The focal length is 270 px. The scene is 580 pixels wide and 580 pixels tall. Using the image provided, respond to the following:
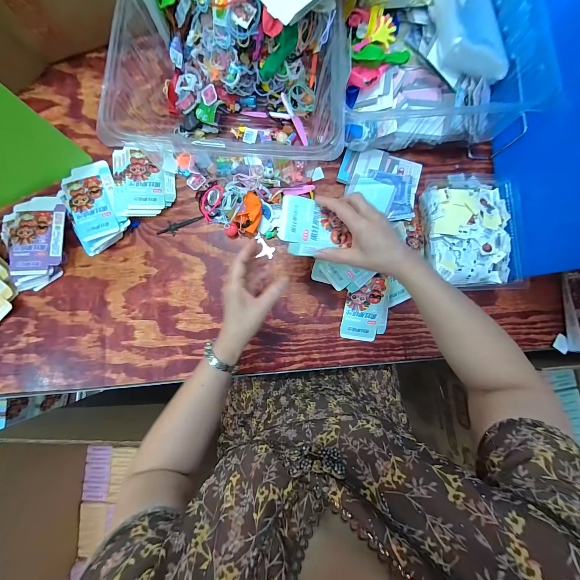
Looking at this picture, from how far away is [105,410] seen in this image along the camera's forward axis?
2.496 ft

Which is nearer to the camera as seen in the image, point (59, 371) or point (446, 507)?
point (446, 507)

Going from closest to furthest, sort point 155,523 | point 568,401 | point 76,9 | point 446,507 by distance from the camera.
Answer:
point 446,507, point 155,523, point 76,9, point 568,401

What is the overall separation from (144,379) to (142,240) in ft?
0.86

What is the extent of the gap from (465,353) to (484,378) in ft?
0.11

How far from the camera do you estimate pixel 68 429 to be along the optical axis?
0.68 meters

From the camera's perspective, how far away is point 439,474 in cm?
21.5

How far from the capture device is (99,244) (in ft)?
1.60

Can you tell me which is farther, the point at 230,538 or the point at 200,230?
the point at 200,230

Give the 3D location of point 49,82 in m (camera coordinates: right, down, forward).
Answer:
(-0.486, -0.419, 0.537)

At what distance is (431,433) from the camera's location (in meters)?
0.87

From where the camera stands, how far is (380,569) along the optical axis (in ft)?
0.55

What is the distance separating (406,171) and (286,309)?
1.208ft

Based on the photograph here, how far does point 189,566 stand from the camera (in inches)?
7.45

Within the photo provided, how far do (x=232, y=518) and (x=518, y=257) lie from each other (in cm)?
57.6

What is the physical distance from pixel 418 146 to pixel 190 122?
1.487ft

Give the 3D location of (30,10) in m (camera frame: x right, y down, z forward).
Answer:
(-0.432, -0.465, 0.441)

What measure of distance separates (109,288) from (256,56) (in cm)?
50.1

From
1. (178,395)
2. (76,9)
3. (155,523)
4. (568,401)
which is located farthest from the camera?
(568,401)

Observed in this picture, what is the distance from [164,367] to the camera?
48.7 cm

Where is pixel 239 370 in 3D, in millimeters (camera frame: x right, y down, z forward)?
(-94, 150, 491)

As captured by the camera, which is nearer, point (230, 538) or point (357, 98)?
point (230, 538)

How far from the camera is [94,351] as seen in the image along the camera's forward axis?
49.1cm
